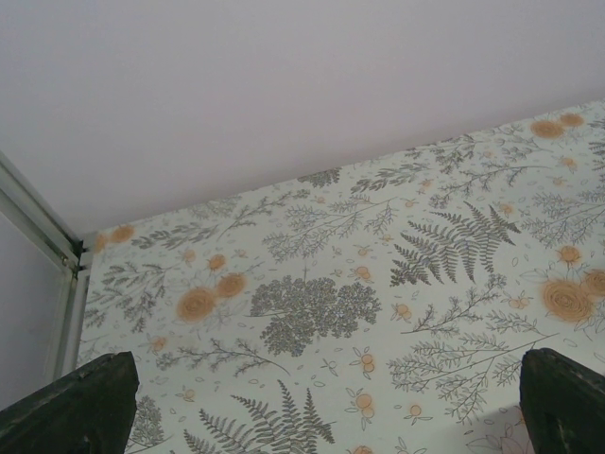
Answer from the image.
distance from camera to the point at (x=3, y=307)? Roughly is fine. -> Approximately 42 cm
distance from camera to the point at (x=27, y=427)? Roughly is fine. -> Approximately 6 cm
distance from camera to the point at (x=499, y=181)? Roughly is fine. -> Approximately 48 cm
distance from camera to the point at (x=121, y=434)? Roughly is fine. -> Approximately 9 cm
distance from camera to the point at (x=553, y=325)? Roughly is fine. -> Approximately 36 cm
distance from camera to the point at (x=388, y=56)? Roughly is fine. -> Approximately 46 cm
